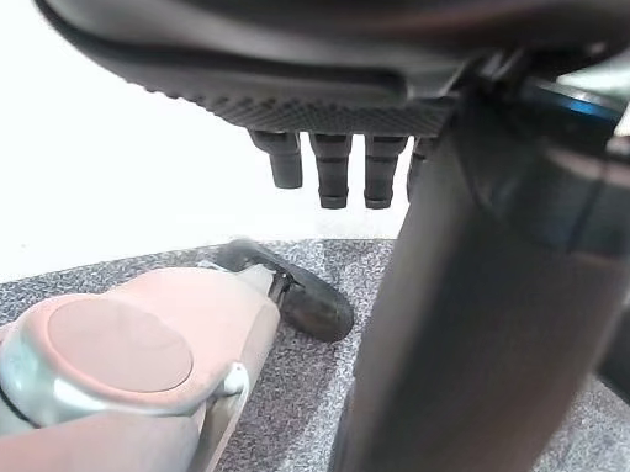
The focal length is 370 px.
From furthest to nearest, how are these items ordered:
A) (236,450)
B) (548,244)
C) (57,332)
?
(236,450), (57,332), (548,244)

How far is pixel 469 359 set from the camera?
0.201 feet

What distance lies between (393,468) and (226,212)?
17.56 inches

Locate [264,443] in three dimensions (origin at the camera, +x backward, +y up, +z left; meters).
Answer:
(-0.482, -0.258, 0.061)

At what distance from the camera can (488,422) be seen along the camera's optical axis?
6.3 cm

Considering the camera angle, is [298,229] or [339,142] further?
[298,229]

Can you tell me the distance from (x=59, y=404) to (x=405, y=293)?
0.121 meters

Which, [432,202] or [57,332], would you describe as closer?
[432,202]

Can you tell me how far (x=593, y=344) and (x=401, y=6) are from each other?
2.21 inches

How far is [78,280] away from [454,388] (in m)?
0.517

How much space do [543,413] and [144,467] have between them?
123 millimetres

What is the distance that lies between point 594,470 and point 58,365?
69.7cm

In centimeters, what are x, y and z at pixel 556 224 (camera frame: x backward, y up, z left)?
(-5.0, 0.2, -3.4)

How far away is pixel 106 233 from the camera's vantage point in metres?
0.488

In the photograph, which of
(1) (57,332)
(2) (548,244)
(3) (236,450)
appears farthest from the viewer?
(3) (236,450)

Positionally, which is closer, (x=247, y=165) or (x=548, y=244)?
(x=548, y=244)

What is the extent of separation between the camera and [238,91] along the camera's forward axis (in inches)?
2.43

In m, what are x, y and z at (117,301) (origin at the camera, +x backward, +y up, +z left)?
(-0.169, -0.028, 0.083)

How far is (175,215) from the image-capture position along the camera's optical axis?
1.623ft

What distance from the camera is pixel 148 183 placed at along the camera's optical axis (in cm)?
49.5

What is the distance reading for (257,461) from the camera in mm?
481

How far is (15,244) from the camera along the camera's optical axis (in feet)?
1.573

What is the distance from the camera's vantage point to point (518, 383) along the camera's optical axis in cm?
5.9
